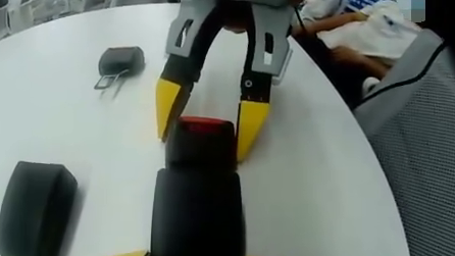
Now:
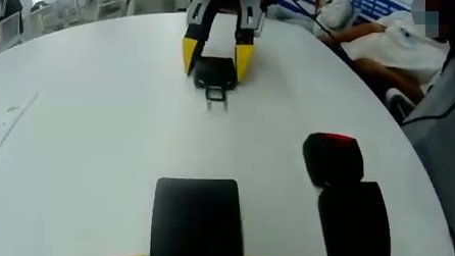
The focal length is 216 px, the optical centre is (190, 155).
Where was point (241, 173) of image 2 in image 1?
[98, 158]
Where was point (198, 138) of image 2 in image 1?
[79, 126]
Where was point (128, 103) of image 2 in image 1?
[44, 98]
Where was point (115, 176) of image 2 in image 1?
[14, 159]
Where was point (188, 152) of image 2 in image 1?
[65, 139]
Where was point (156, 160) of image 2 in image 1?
[42, 146]
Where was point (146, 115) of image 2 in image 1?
[51, 108]
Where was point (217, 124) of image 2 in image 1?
[100, 113]
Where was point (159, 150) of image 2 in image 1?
[47, 137]
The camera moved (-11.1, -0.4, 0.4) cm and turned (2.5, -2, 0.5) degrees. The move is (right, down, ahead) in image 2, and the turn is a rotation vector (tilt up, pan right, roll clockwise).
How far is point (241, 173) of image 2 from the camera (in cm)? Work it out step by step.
In image 1: (98, 158)
Lens distortion: too large to triangulate
Depth: about 16.7 cm
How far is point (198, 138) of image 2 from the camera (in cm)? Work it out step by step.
In image 1: (79, 126)
Lens distortion: too large to triangulate
Depth: about 19.4 cm
